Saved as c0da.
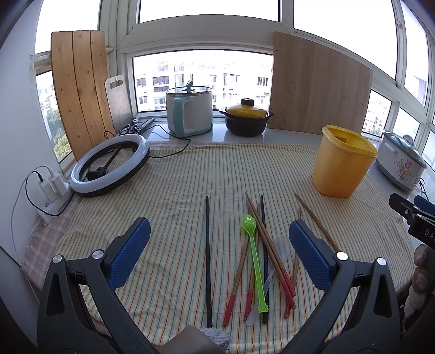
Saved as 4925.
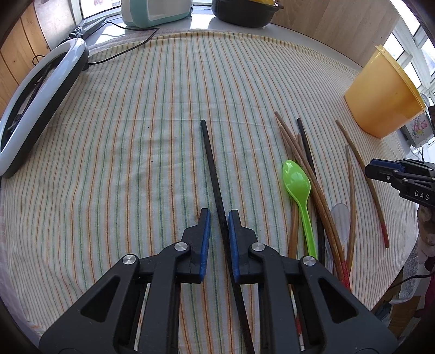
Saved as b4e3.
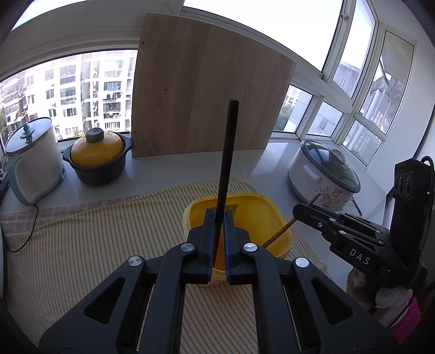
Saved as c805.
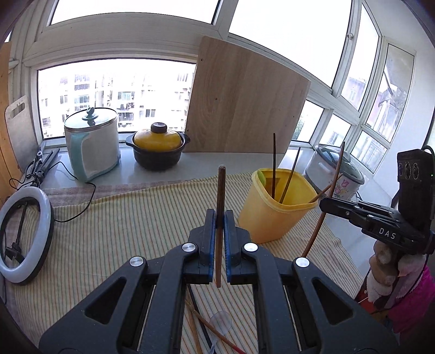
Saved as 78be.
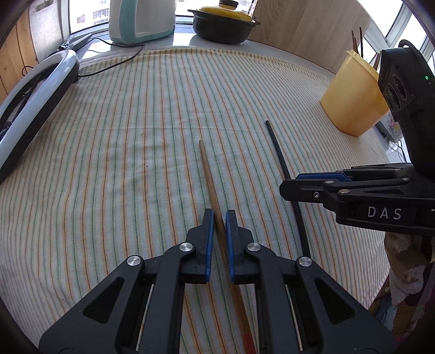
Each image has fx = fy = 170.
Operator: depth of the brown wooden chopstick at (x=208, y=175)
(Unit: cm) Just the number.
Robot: 14.5
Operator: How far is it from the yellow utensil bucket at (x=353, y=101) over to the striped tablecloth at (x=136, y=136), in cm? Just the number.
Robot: 32.8
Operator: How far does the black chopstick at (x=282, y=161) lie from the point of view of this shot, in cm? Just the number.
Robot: 17.0
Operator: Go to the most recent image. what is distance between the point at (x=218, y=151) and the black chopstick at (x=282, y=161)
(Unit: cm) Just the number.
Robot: 7.0
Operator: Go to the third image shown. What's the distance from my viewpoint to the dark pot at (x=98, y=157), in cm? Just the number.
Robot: 30.6
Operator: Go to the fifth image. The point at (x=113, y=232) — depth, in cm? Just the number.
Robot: 10.2
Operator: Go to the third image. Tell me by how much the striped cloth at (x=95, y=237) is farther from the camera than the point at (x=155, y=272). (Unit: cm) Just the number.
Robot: 18.5
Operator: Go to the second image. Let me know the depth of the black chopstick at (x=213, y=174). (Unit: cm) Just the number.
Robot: 13.8
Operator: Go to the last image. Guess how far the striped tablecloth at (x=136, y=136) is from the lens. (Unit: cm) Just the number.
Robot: 14.5
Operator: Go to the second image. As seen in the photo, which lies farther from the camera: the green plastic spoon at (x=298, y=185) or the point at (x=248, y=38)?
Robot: point at (x=248, y=38)
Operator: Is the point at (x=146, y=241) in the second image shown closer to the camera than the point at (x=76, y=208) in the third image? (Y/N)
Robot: Y
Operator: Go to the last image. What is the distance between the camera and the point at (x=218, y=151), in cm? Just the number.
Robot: 15.9
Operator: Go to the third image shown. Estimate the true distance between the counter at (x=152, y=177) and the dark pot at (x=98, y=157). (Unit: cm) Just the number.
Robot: 16.0
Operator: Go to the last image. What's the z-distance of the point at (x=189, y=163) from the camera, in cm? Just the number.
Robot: 14.6
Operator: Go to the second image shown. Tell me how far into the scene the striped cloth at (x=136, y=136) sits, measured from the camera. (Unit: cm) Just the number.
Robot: 13.9
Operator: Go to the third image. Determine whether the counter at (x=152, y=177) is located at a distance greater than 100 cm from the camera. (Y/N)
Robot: N
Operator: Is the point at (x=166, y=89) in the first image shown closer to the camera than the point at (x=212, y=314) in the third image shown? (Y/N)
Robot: N
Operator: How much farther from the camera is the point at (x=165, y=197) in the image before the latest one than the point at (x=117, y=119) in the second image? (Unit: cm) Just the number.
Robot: 25.7
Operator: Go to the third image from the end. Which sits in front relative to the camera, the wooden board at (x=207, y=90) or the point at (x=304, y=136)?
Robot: wooden board at (x=207, y=90)
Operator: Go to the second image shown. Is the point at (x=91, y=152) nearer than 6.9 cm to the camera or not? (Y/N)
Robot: N
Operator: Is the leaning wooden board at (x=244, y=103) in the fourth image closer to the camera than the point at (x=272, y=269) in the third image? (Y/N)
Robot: N
